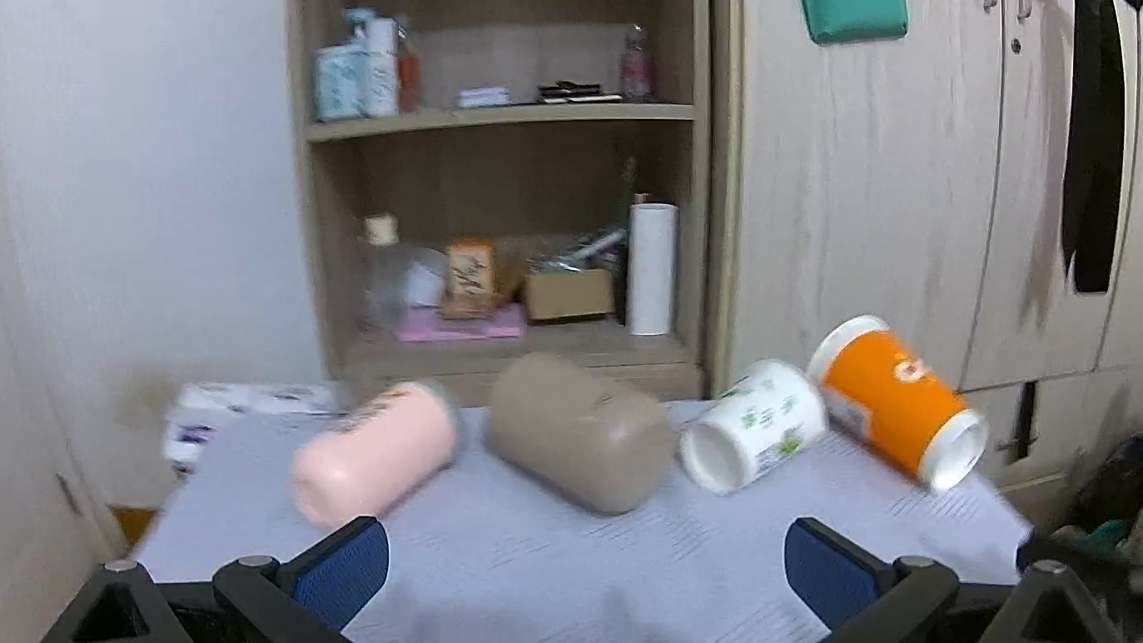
Horizontally in the photo, is the path from the tan cup at [581, 439] to the pink cup at [377, 451] to the right or to the left? left
right or left: where does the floral cup at [756, 435] have to go to get to the tan cup at [581, 439]? left
is a 0.03 metres opening between the fingers wide enough for the pink cup at [377, 451]? (Y/N) N
What horizontal direction, left or right, takes the orange cup at [897, 401] to the tan cup at [581, 439] in this picture? left
